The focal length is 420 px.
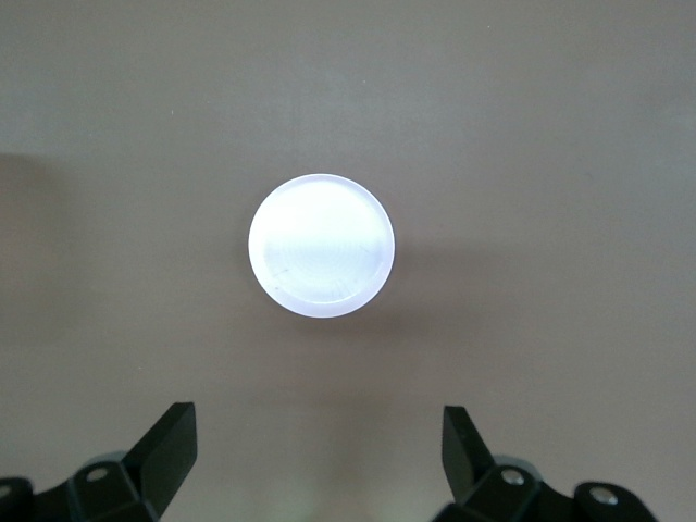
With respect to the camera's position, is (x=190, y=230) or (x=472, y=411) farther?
(x=472, y=411)

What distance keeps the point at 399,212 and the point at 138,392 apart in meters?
0.446

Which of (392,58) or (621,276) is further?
(621,276)

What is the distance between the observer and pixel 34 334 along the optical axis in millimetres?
580

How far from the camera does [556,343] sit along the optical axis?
1.889 ft

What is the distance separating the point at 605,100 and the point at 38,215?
73.6 centimetres

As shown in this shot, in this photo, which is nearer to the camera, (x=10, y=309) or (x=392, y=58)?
(x=392, y=58)

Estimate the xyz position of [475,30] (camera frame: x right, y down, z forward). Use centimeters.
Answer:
(14.9, -27.7, 49.8)

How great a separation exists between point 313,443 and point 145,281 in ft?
1.080

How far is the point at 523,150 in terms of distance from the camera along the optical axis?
1.723ft

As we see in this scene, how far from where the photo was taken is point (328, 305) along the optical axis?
560 millimetres

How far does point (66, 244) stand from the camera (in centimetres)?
55.4

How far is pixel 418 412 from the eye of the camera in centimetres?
59.9

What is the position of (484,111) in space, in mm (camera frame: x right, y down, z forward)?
(165, -187, 516)

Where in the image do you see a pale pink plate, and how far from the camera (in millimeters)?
[320,246], 550 millimeters

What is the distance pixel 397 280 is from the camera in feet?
1.839

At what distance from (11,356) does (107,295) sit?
0.563 feet

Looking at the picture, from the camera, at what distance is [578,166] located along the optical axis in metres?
0.529
